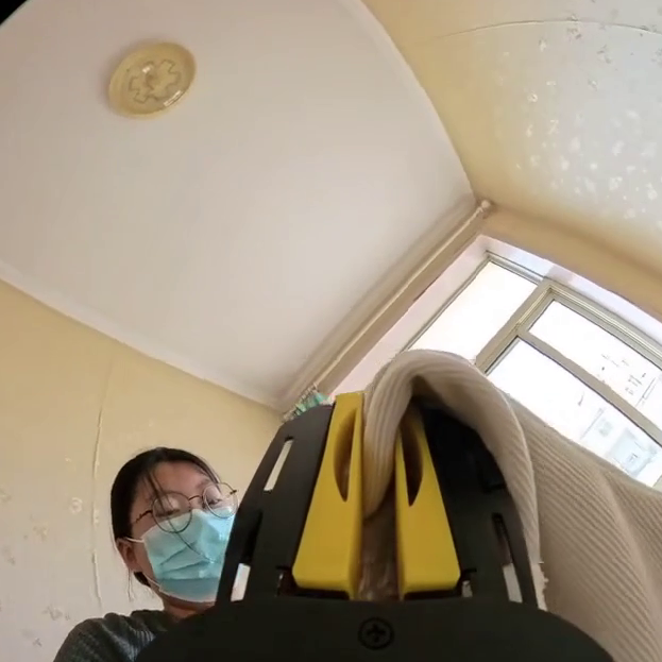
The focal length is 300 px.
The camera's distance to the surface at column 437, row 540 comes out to 2.1 inches.
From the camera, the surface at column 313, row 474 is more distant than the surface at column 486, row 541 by 1.0 inches.
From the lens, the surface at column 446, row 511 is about 2.4 inches away.
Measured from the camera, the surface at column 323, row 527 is 2.4 inches away.
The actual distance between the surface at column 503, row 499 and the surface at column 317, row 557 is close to 2.0 inches.
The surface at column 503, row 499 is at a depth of 2.4 inches.
